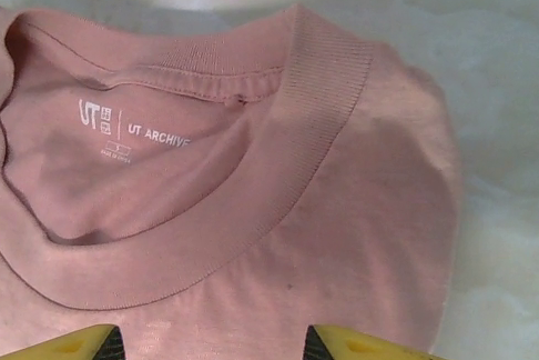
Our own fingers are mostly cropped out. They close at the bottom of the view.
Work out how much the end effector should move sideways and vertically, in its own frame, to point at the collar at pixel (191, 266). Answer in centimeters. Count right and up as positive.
(-0.8, -2.5)
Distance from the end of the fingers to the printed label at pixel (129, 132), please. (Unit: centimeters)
11.7
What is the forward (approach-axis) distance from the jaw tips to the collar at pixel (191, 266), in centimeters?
6.2
